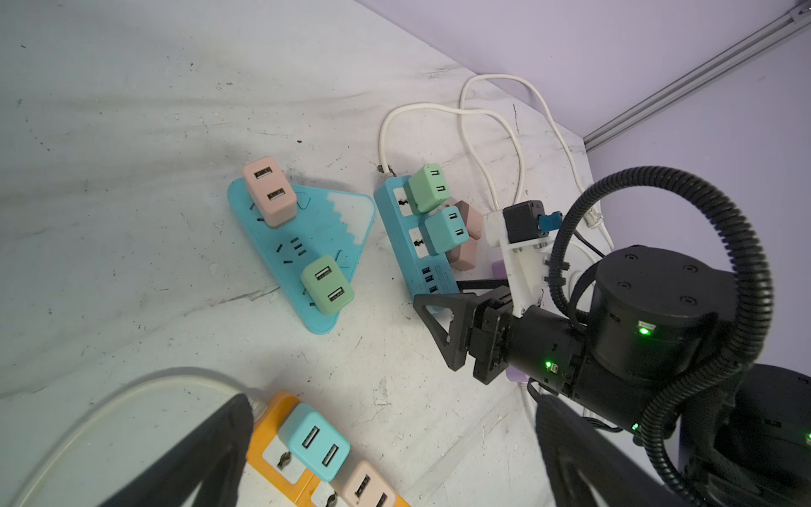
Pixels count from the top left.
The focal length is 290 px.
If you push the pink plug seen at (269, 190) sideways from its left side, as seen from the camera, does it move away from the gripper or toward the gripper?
Toward the gripper
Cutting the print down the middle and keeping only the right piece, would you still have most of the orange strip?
No
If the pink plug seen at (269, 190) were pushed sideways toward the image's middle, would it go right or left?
Right
